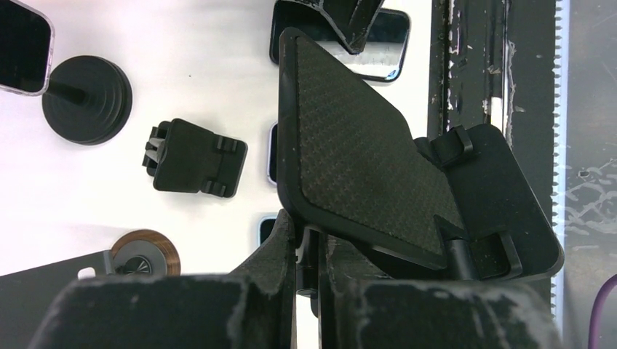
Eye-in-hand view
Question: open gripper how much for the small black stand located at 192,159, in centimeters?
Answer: 6.8 cm

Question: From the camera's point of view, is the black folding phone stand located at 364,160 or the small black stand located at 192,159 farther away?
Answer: the small black stand

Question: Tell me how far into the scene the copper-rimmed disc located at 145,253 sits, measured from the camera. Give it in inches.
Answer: 14.7 in

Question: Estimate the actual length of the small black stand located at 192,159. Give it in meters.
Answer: 0.110 m

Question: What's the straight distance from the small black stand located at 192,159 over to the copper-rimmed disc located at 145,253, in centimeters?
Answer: 14.6 cm

